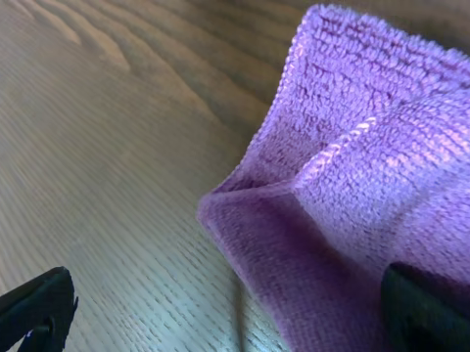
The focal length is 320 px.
Is the cloth @ (384,177) less than 8cm from the gripper's fingertips? Yes or no? Answer: Yes
